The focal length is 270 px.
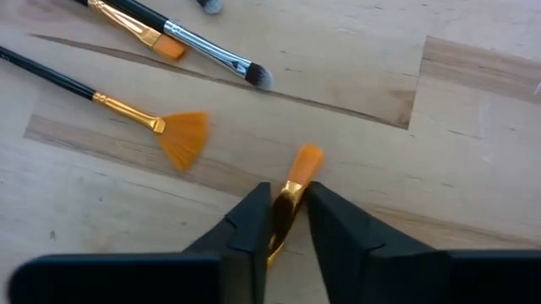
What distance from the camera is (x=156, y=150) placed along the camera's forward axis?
0.372 feet

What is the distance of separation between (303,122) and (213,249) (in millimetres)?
70

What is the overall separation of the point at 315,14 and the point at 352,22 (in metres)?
0.02

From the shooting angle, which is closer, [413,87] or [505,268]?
[505,268]

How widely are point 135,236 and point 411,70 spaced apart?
0.438 ft

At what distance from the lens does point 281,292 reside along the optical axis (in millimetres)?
108

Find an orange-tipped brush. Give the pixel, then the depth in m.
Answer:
(304, 160), 0.112 m

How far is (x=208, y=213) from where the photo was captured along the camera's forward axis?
11.1 centimetres

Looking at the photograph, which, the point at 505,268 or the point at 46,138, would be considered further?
the point at 46,138

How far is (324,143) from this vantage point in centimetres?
11.4

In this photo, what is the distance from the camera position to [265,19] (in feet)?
0.39

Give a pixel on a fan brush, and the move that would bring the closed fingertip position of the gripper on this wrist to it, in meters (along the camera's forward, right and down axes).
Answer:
(182,139), offset (0.004, -0.046, -0.023)

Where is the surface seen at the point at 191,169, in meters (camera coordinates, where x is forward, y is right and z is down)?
(0.113, -0.032, 0.008)

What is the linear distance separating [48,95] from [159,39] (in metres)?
0.05

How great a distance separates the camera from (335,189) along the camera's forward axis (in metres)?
0.11

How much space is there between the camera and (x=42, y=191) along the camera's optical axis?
112 millimetres

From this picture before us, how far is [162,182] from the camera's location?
0.368 ft

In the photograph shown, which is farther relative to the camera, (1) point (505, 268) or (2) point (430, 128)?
(2) point (430, 128)

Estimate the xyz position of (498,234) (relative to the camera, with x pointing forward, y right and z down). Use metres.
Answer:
(0.110, 0.092, 0.034)
